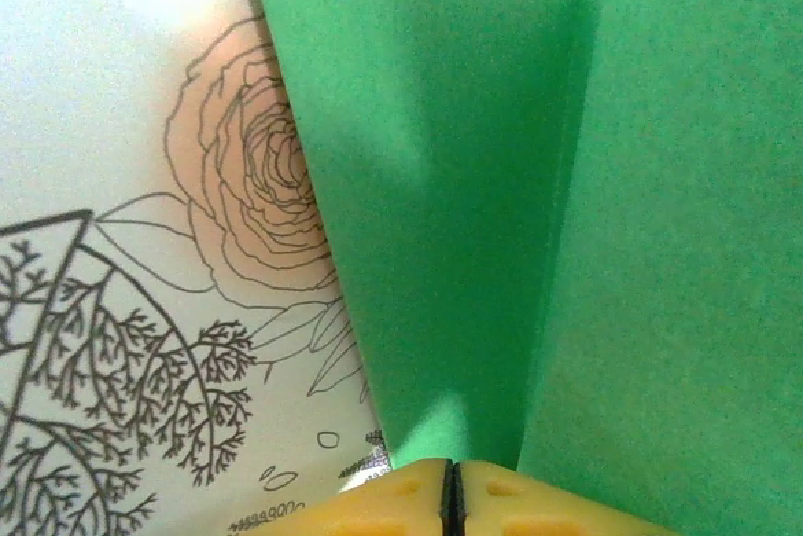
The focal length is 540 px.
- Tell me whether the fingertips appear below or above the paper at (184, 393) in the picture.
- Below.
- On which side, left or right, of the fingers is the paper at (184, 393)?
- Left.
